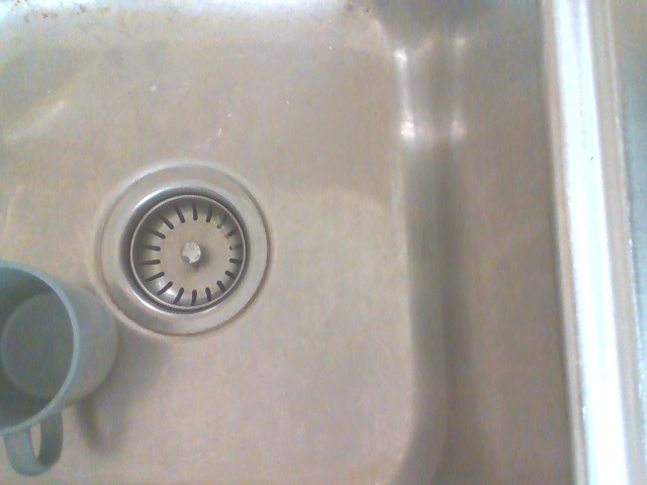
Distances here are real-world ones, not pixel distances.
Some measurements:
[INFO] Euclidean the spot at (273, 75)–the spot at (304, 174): 2.3 inches.
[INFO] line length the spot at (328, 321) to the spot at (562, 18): 7.0 inches.
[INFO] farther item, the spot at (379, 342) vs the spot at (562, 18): The spot at (379, 342).
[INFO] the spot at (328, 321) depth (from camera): 12.6 inches.
